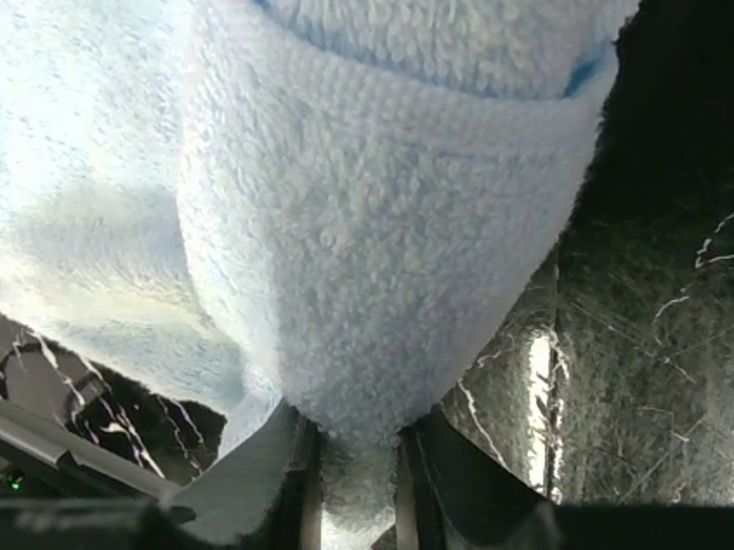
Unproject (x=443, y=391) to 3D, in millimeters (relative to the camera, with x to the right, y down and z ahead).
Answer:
(13, 20, 118)

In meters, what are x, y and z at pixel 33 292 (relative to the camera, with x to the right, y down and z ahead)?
(-0.104, 0.005, 0.211)

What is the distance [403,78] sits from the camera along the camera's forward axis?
8.4cm

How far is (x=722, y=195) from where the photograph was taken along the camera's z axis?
0.117m

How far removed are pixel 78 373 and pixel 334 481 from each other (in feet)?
0.743

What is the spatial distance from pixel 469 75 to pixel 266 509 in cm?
5.7

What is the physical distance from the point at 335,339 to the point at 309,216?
0.021 metres

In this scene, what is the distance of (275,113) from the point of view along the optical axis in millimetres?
91

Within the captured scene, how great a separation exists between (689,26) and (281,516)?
94 millimetres

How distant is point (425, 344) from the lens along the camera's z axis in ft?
0.350

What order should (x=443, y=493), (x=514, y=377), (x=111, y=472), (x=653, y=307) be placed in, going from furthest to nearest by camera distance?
1. (x=111, y=472)
2. (x=514, y=377)
3. (x=653, y=307)
4. (x=443, y=493)

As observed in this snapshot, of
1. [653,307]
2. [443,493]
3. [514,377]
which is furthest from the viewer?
[514,377]

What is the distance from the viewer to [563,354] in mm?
155

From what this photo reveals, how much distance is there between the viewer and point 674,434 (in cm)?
15.1

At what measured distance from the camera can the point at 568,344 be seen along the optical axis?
0.153 meters

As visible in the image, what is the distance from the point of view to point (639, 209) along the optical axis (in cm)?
12.7

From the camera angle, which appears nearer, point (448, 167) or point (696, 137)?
point (448, 167)

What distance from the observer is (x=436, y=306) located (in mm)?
102

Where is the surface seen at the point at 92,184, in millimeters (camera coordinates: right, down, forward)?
(-74, -24, 184)

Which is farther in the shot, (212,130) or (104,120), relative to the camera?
(104,120)

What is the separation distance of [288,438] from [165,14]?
0.308 ft

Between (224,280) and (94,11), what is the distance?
0.265 feet

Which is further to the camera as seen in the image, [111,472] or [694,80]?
[111,472]
